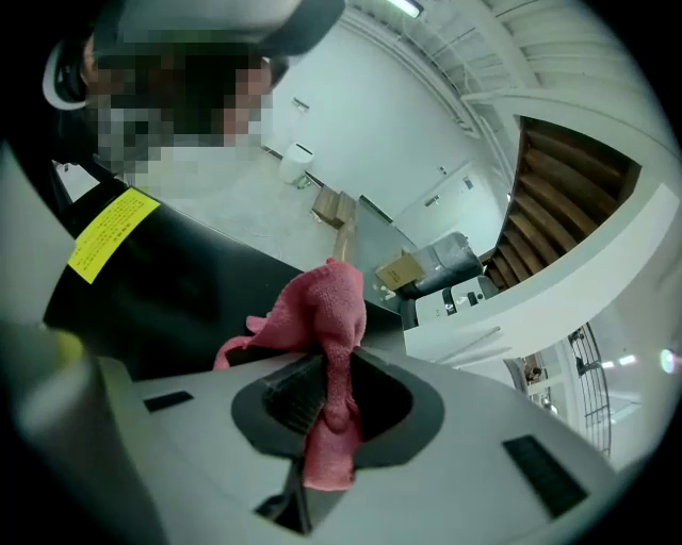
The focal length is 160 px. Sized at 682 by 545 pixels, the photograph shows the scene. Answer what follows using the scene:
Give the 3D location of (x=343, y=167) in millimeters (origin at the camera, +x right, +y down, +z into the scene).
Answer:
(84, -1855, 2638)

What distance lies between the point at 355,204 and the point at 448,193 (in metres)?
1.876

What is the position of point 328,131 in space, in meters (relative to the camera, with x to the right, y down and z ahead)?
(-0.171, -2.309, 2.197)

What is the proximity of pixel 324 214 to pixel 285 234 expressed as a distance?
0.740 metres

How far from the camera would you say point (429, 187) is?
2.654 m

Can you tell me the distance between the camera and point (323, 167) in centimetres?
268.0

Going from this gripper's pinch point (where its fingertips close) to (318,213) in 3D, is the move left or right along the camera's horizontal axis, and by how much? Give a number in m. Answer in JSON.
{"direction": "left", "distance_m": 0.309}

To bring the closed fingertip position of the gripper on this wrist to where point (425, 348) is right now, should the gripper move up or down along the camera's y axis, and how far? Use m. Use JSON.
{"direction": "down", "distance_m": 0.451}

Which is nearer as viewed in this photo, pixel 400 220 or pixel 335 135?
pixel 335 135

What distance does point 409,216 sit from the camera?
3169mm

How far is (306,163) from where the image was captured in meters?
2.301

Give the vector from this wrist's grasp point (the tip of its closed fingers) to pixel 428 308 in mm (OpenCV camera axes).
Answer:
(965, 360, 1455)

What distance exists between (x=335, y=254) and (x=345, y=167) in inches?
69.14

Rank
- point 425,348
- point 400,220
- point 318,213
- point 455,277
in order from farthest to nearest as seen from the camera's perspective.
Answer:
1. point 400,220
2. point 318,213
3. point 455,277
4. point 425,348

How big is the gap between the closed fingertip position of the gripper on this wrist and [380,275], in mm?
1996

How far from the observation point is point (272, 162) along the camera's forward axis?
2.492 metres

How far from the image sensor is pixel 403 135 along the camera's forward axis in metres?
2.079

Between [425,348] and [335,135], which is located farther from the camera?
[335,135]

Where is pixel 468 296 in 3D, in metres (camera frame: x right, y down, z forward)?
(1.234, 0.258, 1.285)

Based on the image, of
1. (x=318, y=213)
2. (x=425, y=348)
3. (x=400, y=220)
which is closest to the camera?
(x=425, y=348)

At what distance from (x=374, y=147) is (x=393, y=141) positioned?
1.114 feet

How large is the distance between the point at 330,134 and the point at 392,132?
1020mm

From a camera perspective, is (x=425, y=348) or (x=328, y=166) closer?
(x=425, y=348)

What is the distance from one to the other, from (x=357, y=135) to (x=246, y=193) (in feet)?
6.488

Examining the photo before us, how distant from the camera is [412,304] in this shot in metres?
1.758

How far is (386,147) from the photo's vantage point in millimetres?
2271

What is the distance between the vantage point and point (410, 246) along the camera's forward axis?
341.9 cm
